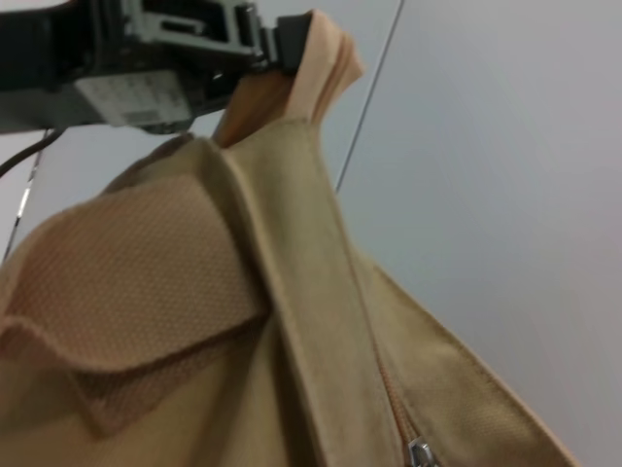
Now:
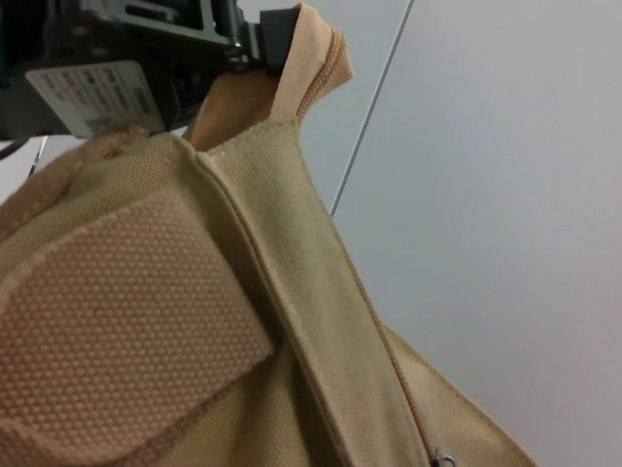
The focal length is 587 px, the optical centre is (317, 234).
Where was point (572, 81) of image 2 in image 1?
[574, 44]
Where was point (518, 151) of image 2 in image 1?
[520, 114]
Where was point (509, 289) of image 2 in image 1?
[510, 249]
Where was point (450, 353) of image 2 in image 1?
[453, 309]
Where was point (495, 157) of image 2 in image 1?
[498, 120]
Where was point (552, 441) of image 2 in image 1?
[548, 389]
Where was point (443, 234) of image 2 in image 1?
[447, 197]
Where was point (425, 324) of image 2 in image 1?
[429, 282]
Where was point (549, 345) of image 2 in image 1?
[547, 301]
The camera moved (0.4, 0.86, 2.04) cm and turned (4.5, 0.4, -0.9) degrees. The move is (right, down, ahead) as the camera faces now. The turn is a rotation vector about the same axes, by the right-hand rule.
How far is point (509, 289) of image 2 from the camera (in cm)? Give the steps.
In image 1: (510, 249)
Lens distortion: small
Without the rotation = (510, 249) rotated by (-4.5, -0.4, 0.9) degrees = (506, 298)
Parallax in y = 298 - 289 = 9 px, too small to triangulate
Estimated depth ≈ 41.4 cm
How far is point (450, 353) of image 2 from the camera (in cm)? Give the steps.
In image 1: (453, 309)
Lens distortion: small
Without the rotation = (453, 309) rotated by (-4.5, -0.4, 0.9) degrees = (449, 358)
Parallax in y = 358 - 353 = 5 px, too small to triangulate
Estimated depth ≈ 41.7 cm
